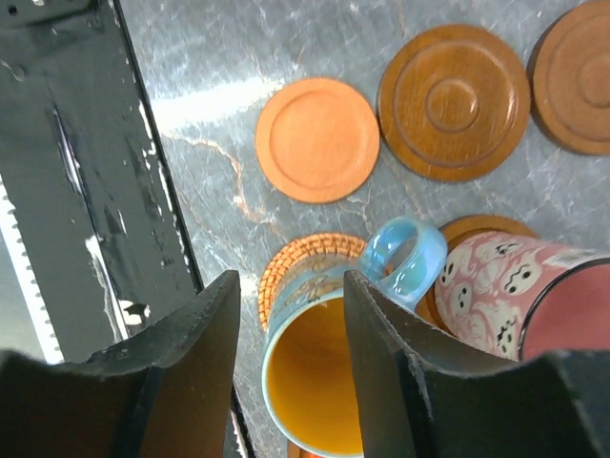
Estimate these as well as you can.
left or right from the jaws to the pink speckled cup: right
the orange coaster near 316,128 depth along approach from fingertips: 16.4cm
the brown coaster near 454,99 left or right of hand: right
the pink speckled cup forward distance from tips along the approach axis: 1.6cm
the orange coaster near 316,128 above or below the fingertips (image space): above
